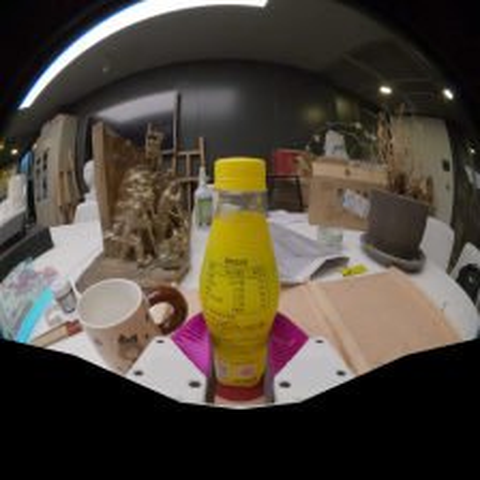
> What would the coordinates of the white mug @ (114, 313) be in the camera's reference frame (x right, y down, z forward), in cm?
-16.0, 9.5, 18.3
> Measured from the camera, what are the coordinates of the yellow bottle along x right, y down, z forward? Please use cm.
-0.1, 2.1, 10.3
